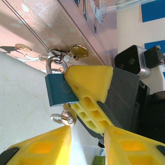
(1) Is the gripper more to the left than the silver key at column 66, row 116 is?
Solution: no
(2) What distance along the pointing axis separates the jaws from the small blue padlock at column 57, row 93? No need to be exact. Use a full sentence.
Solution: Ignoring sideways offset, the small blue padlock at column 57, row 93 is ahead of the fingertips along the gripper's pointing direction by 0.02 meters.
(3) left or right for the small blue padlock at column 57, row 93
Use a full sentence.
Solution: The side of the gripper that the small blue padlock at column 57, row 93 is on is the left.
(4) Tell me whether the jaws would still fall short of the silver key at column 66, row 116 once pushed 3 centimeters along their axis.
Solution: no
